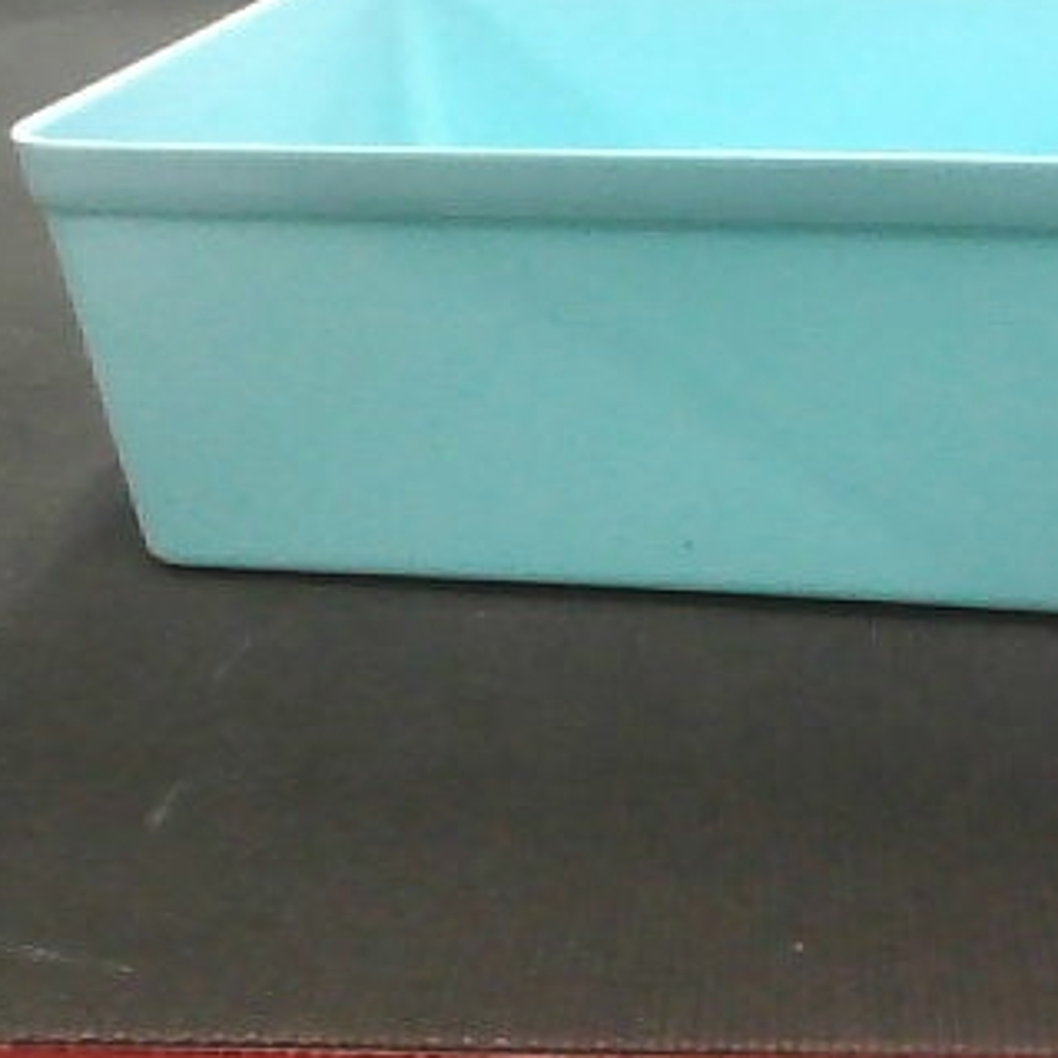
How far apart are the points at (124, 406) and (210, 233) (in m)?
0.05
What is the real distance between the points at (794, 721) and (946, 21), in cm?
27.6
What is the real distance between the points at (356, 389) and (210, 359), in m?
0.03
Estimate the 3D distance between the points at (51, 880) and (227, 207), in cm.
12.7
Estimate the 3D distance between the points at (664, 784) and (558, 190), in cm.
11.2
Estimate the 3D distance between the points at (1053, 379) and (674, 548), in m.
0.09
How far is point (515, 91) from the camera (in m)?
0.54
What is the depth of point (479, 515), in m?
0.34
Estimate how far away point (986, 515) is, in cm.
32.8
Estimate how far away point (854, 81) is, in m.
0.52
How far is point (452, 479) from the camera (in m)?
0.34
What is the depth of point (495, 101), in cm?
54.4
